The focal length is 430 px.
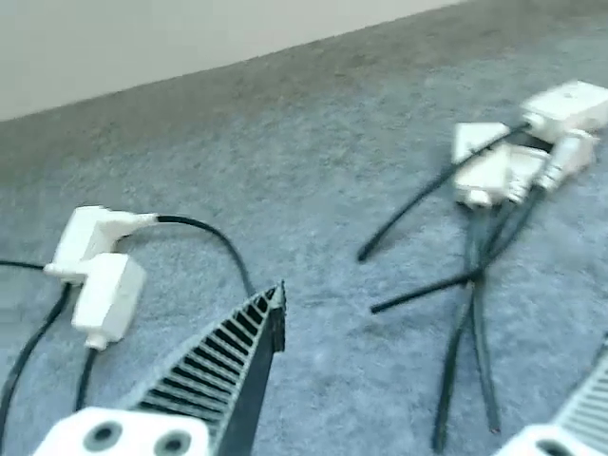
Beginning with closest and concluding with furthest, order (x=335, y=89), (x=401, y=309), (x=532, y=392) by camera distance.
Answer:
(x=532, y=392) < (x=401, y=309) < (x=335, y=89)

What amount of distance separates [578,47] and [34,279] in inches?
17.25

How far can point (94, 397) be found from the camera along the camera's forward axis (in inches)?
9.08

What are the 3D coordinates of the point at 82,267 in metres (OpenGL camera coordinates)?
(-0.130, -0.023, -0.254)

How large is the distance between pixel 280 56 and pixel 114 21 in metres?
0.165

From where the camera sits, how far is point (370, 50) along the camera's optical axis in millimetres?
393

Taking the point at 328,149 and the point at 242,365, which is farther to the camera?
the point at 328,149

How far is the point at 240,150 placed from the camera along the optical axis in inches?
13.34

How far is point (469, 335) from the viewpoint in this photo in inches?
8.25

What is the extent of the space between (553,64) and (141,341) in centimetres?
35.0

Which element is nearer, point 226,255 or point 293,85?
point 226,255

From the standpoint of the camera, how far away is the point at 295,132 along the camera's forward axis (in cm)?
33.9

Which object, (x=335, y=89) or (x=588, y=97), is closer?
(x=588, y=97)

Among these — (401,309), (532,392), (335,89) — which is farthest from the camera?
(335,89)

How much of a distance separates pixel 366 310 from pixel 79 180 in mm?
268

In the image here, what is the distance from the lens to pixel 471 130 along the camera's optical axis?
270mm

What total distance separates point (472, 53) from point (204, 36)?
25.4cm

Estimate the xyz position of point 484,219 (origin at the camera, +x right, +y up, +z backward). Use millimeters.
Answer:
(104, 5, -248)

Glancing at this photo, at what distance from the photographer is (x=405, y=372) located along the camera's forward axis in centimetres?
20.5

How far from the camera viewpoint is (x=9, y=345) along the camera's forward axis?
263mm

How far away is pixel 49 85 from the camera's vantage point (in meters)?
0.466

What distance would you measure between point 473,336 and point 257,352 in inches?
5.68

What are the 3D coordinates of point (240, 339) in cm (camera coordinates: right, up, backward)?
(-1.5, -2.7, -10.5)
